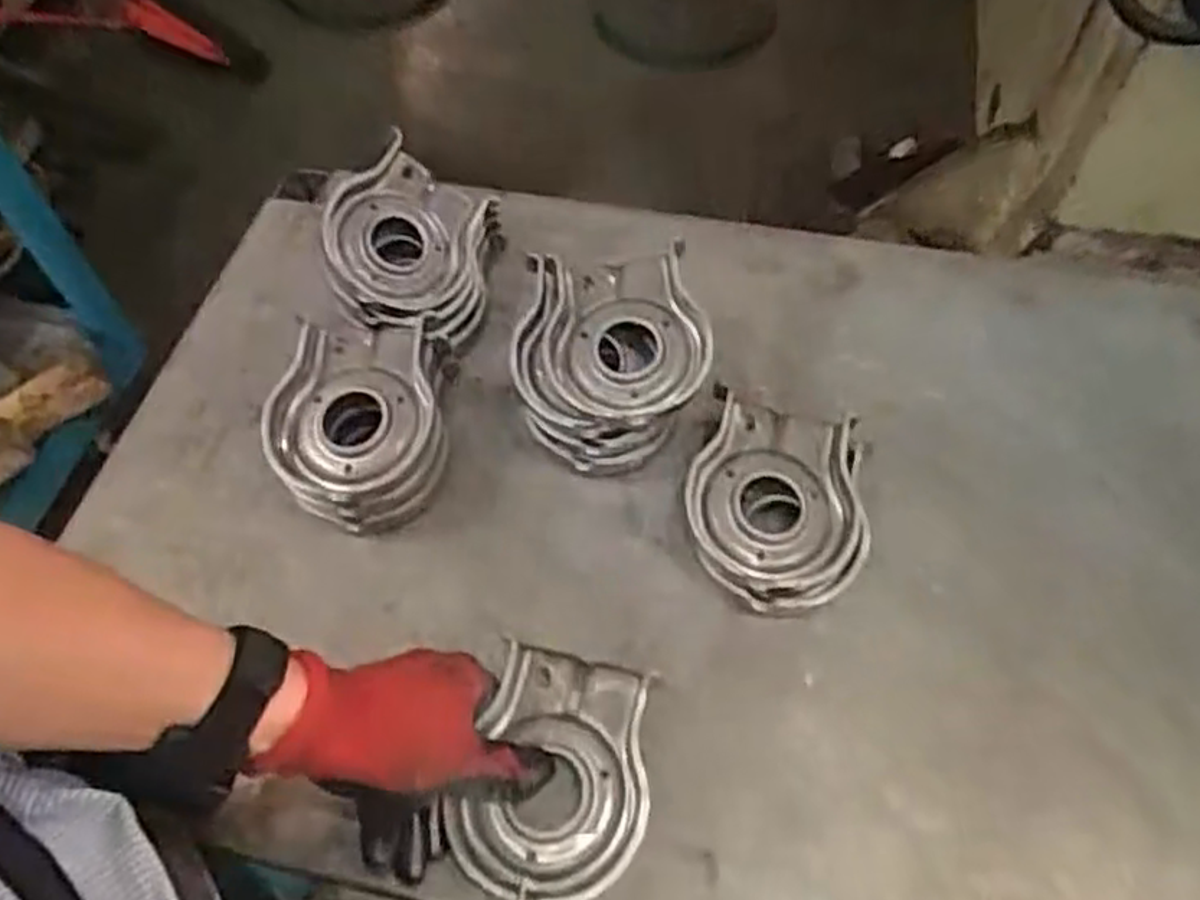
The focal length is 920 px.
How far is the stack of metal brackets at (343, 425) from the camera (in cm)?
61.1
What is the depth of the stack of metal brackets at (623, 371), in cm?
60.9
